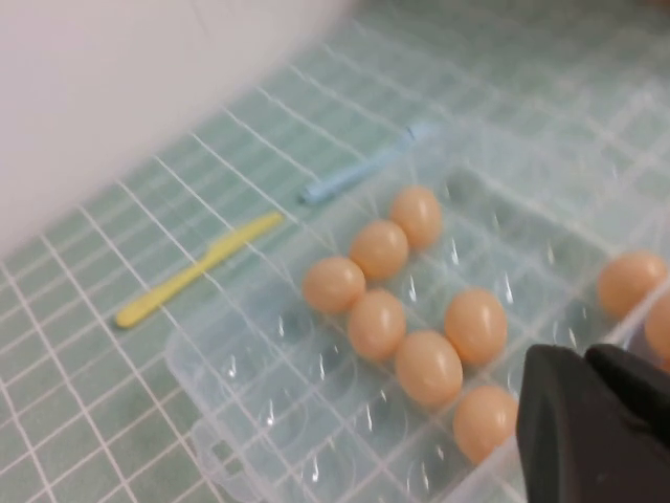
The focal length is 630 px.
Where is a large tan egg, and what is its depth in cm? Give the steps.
Position in the image: (380, 248)
Opposite edges: (360, 266), (402, 231)
Size in the image = √((402 − 360)² + (266 − 231)²) = 55 px
Real size ≈ 4.4 cm
Distance = focal length × real size ÷ size in the image = 630 × 4.4 ÷ 55 = 50.4 cm
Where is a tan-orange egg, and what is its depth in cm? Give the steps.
Position in the image: (485, 418)
Opposite edges: (456, 442), (511, 396)
Size in the image = √((511 − 456)² + (442 − 396)²) = 72 px
Real size ≈ 4.4 cm
Distance = focal length × real size ÷ size in the image = 630 × 4.4 ÷ 72 = 38.5 cm
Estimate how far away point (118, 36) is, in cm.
64.7
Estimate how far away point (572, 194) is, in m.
0.55
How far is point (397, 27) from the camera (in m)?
0.81
